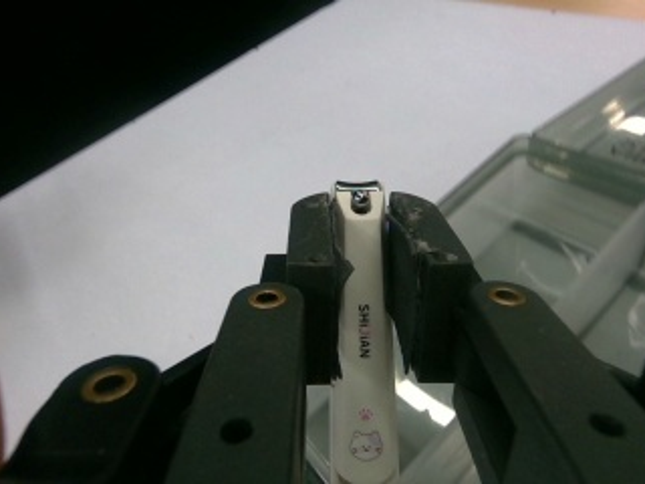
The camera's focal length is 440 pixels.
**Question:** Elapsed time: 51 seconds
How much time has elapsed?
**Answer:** 51 seconds

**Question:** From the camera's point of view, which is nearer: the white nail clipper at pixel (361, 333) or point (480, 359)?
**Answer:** point (480, 359)

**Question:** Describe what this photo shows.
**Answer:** A dark gripper holds a nail clipper with the word SHIJIAN and a small cartoon animal face printed on it. Below it is a white surface, with a clear container that has compartments on the right. The upper left corner of the view is black.

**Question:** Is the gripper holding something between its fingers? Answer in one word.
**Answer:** Yes

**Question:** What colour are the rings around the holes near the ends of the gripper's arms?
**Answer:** Brass or gold

